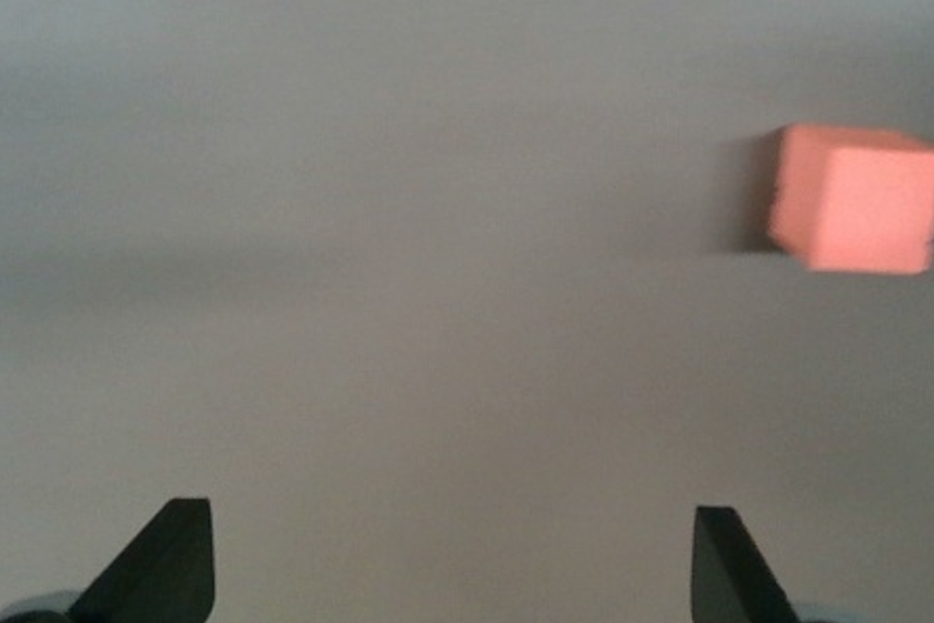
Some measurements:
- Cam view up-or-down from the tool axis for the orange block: up
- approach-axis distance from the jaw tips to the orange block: 0.235m
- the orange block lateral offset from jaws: right: 0.182m
